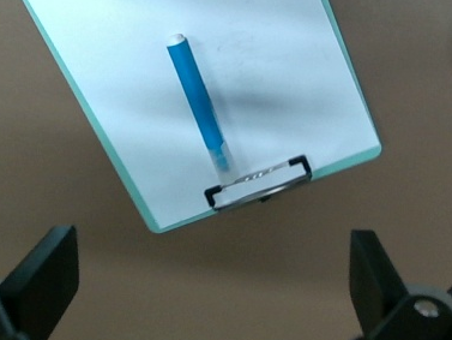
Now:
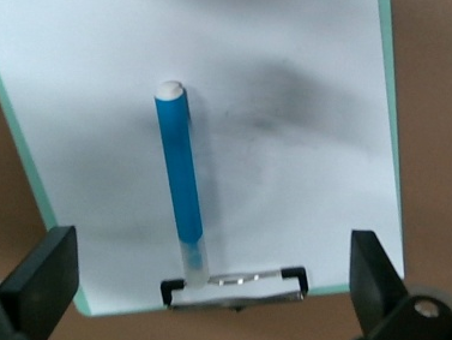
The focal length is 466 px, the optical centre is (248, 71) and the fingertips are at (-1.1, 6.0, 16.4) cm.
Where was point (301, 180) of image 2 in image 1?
[284, 87]
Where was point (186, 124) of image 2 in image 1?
[192, 61]
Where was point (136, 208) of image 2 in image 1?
[173, 135]
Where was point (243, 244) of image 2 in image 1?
[256, 146]
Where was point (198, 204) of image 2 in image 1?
[215, 119]
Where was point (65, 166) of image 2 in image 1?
[119, 113]
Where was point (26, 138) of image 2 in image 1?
[89, 102]
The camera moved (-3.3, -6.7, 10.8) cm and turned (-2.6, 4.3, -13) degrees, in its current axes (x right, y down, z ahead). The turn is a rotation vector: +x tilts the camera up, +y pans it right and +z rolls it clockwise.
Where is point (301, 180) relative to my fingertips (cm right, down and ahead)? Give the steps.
Match in image 1: (284, 87)
Lens distortion: small
Corrected for the turn = (284, 87) rotated by (2.6, -4.3, 13) degrees = (247, 70)
Shift in y = 70 - 180 = -110 px
Pixels from centre = 70 - 71 = -1 px
Depth = (focal length * move down - pixels from centre * move ahead) / shift = (466 * (-6.7) - (-1) * 10.8) / (-110) = (-3122.2 - (-10.8)) / (-110) = -3111.4 / (-110) = 28.3 cm
Right of the camera = (x - centre x) * depth / focal length = (301 - 248) * 28.3 / 466 = 3.2 cm
Down from the camera = (y - centre y) * depth / focal length = (180 - 71) * 28.3 / 466 = 6.6 cm
From the fingertips = (right, down, depth) - fingertips = (3.2, 6.6, 28.3) - (-1.1, 6.0, 16.4) = (4.3, 0.6, 11.9) cm
Between the fingers? no
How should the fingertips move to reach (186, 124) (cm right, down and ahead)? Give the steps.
Match in image 1: (192, 61)
Lens distortion: small
Corrected for the turn = (192, 61) rotated by (2.6, -4.3, 13) degrees = (162, 23)
Shift in y = 23 - 124 = -101 px
Pixels from centre = 23 - 71 = -48 px
Depth = (focal length * move down - pixels from centre * move ahead) / shift = (466 * (-6.7) - (-48) * 10.8) / (-101) = (-3122.2 - (-518.4)) / (-101) = -2603.8 / (-101) = 25.8 cm
Right of the camera = (x - centre x) * depth / focal length = (186 - 248) * 25.8 / 466 = -3.4 cm
Down from the camera = (y - centre y) * depth / focal length = (124 - 71) * 25.8 / 466 = 2.9 cm
From the fingertips = (right, down, depth) - fingertips = (-3.4, 2.9, 25.8) - (-1.1, 6.0, 16.4) = (-2.3, -3.1, 9.4) cm
Between the fingers? no
